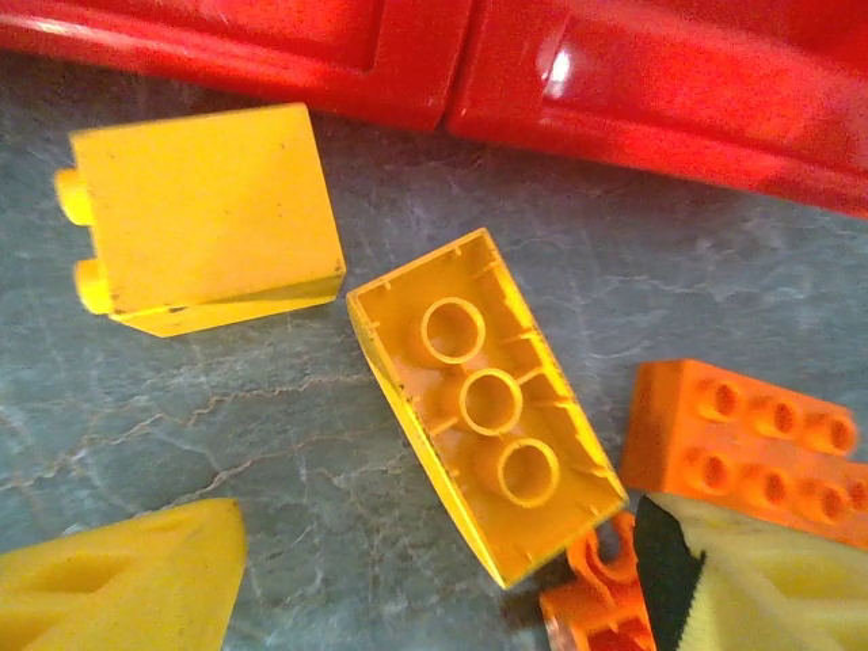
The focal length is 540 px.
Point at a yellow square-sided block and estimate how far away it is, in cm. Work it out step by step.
Position in the image: (204, 217)
Endpoints: (93, 240), (327, 193)
Span in pixels = sqrt((327 - 93)**2 + (240 - 193)**2) = 239 px
Physical span ~ 3.8 cm
Distance from the camera = focal length * physical span / span in pixels = 540 * 3.8 / 239 = 8.6 cm
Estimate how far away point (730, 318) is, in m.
0.15
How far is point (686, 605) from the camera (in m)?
0.07
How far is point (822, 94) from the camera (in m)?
0.11
